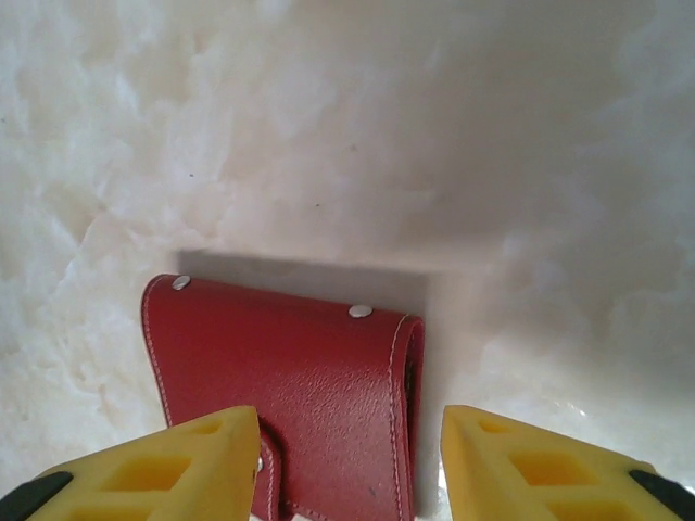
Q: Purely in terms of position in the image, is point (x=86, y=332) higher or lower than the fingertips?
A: higher
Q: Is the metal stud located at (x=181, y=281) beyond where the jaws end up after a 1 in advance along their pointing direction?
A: yes
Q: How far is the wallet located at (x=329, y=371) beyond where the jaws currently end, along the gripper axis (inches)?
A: 1.0 in
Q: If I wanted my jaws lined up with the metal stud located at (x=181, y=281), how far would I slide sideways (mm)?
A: left 60 mm
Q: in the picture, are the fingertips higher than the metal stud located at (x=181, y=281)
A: no
